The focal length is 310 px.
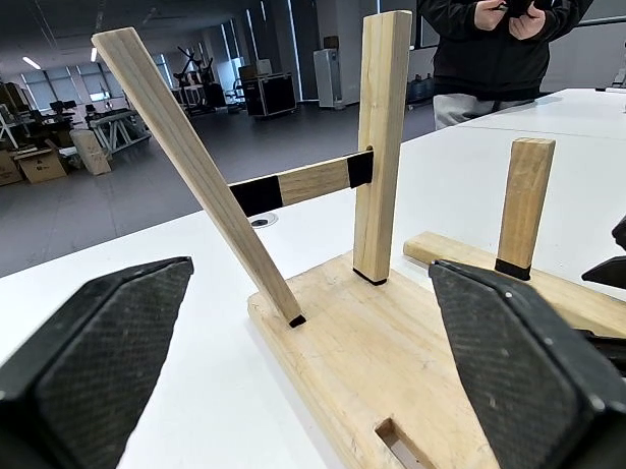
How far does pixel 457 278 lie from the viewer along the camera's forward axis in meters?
0.079

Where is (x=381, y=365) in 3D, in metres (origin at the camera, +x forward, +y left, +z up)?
(0.208, -0.047, -0.091)

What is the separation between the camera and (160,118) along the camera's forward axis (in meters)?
0.170

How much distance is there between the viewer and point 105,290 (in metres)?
0.065

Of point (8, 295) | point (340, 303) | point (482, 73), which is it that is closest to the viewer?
point (340, 303)

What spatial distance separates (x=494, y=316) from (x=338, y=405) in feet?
0.504

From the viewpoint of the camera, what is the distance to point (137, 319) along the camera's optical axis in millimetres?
69

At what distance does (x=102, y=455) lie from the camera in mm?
55

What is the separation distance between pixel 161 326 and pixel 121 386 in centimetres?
1.8

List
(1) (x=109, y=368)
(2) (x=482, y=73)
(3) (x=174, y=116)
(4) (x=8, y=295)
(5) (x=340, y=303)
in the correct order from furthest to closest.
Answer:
(2) (x=482, y=73)
(4) (x=8, y=295)
(5) (x=340, y=303)
(3) (x=174, y=116)
(1) (x=109, y=368)

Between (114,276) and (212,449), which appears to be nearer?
(114,276)

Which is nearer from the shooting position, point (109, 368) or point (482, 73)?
point (109, 368)

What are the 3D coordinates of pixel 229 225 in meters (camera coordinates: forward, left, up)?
(0.201, 0.054, 0.006)

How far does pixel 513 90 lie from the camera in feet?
3.348

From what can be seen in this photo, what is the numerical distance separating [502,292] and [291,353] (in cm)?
19.0

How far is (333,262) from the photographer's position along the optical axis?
0.330 meters

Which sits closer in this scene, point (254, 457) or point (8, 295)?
point (254, 457)

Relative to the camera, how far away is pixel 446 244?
339 millimetres

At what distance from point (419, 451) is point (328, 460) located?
0.192 feet

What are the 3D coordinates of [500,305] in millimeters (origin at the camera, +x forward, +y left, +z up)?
(62, -38, -15)

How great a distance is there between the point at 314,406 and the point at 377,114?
0.222 m

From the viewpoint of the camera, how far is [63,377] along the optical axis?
0.160 feet

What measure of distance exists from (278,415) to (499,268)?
8.92 inches
